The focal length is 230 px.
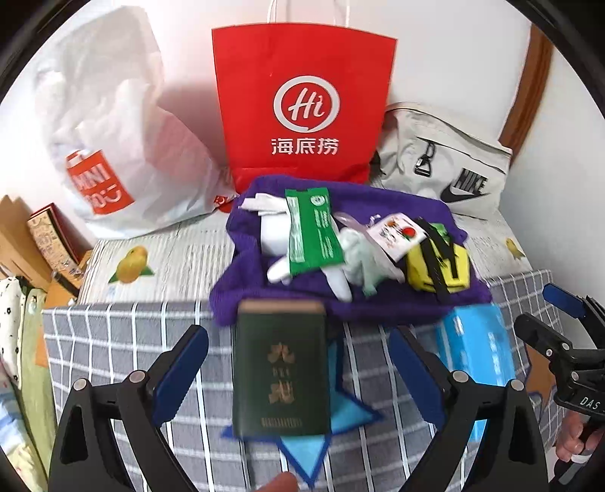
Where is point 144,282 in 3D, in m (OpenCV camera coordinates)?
(-0.212, 0.026, 0.269)

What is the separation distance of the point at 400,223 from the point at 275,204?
174mm

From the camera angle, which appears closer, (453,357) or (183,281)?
(453,357)

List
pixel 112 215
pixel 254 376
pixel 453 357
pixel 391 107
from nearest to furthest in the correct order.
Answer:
pixel 254 376 < pixel 453 357 < pixel 112 215 < pixel 391 107

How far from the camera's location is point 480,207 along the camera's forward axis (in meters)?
0.363

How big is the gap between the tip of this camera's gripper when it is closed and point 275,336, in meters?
0.064

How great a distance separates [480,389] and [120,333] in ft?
1.069

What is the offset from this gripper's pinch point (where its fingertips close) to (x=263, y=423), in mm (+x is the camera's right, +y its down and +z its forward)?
(-27, 88, 16)

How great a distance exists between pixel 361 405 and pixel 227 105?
15.34 inches

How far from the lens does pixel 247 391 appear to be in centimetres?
16.0

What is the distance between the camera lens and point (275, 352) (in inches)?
7.03

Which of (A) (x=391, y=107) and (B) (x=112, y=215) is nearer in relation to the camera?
(B) (x=112, y=215)

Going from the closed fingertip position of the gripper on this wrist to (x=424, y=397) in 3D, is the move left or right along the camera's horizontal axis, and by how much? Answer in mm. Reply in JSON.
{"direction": "right", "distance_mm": 48}

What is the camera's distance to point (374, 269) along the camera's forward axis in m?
0.233

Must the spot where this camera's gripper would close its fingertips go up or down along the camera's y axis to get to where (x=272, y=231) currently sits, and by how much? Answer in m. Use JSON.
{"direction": "up", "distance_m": 0.073}

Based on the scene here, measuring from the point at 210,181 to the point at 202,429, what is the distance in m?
0.330

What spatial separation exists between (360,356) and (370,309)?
2.21 inches

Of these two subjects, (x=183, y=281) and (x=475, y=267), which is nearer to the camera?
(x=183, y=281)

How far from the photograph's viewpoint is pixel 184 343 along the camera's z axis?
0.089 m

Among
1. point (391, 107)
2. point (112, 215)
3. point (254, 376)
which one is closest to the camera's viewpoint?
point (254, 376)

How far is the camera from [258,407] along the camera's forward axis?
0.153m

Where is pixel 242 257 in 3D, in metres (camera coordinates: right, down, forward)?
(-0.063, -0.007, 0.255)

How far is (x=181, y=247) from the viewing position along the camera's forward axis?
30.6cm

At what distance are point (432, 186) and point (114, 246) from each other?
55.3cm

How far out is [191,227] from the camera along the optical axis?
32.8 centimetres

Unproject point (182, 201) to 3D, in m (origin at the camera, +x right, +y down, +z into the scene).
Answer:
(-0.163, -0.087, 0.288)

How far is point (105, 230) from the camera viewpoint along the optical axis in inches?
10.99
